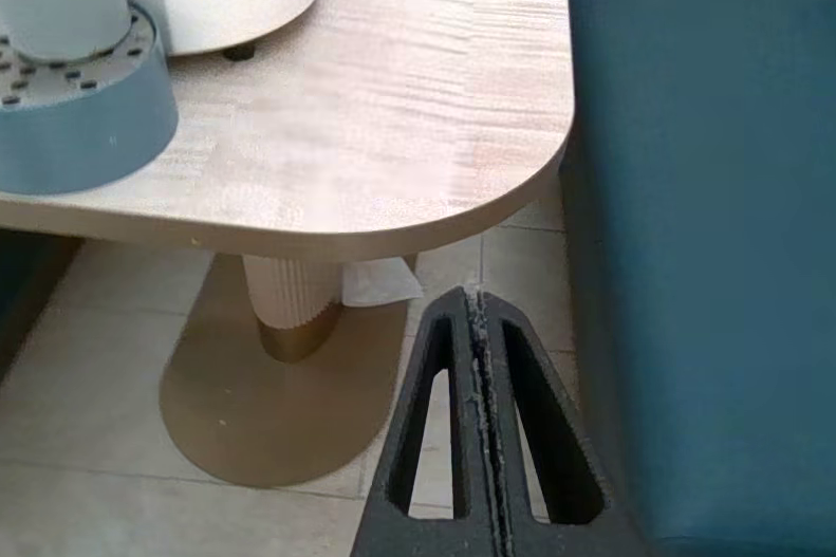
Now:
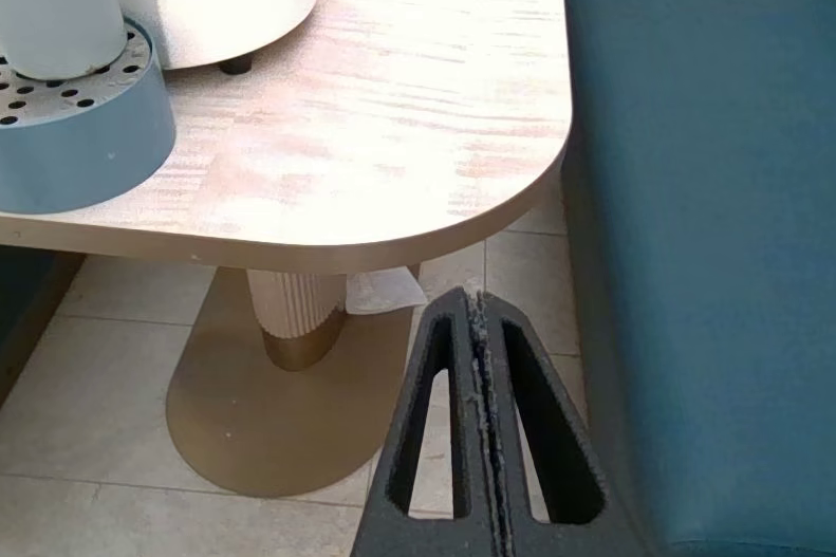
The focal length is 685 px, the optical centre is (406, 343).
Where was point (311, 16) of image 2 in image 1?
[315, 4]
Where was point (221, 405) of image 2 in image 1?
[216, 395]
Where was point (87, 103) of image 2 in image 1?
[89, 85]
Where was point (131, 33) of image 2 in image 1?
[135, 16]
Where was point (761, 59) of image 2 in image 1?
[761, 59]
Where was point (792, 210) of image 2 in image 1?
[789, 210]
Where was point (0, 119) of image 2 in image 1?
[2, 100]
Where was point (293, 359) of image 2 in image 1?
[288, 350]
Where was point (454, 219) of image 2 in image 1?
[454, 210]
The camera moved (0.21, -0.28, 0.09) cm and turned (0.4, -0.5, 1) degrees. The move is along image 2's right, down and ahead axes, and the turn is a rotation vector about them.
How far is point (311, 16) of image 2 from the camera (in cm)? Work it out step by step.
In image 1: (315, 4)
Lens distortion: small
Corrected for the turn = (315, 4) rotated by (-0.4, 0.5, -1) degrees = (316, 12)
Disparity in x = 316 − 311 = 5 px, too small to triangulate
Depth ≈ 48.1 cm
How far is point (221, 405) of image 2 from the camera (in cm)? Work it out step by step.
In image 1: (216, 395)
Lens distortion: small
Corrected for the turn = (216, 395) rotated by (-0.4, 0.5, -1) degrees = (223, 403)
Disparity in x = 223 − 221 = 2 px, too small to triangulate
Depth ≈ 114.3 cm
